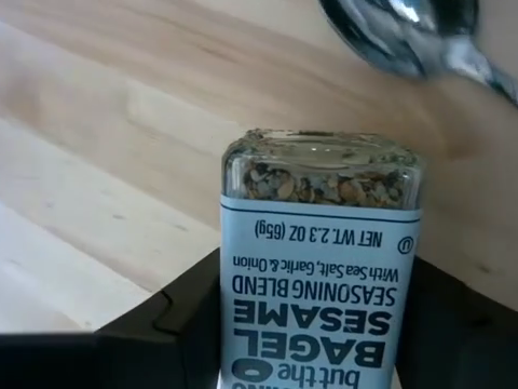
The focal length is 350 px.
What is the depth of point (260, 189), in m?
0.07
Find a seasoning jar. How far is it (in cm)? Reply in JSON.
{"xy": [321, 193], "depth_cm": 6.8}
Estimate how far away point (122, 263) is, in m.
0.17
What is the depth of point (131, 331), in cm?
5.8
